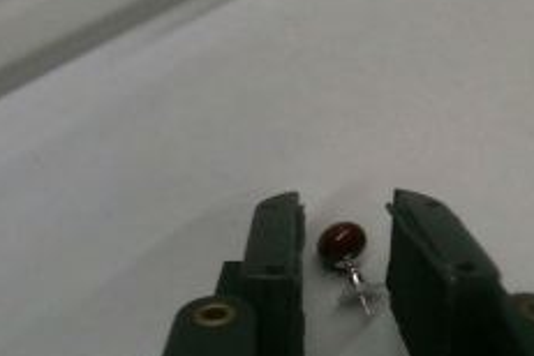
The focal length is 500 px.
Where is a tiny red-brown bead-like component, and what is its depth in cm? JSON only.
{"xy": [343, 239], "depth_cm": 11.3}
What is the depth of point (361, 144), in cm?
13.5
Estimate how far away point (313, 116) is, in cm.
13.7
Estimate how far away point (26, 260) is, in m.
0.112
